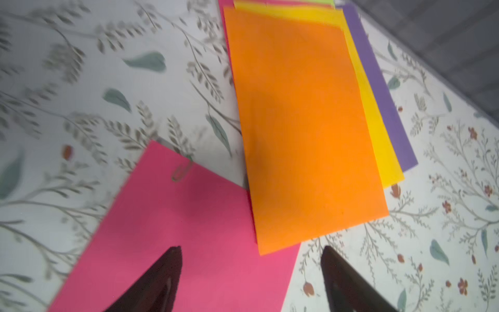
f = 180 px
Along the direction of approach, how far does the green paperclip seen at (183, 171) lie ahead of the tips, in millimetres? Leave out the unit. 59
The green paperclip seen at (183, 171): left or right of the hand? left
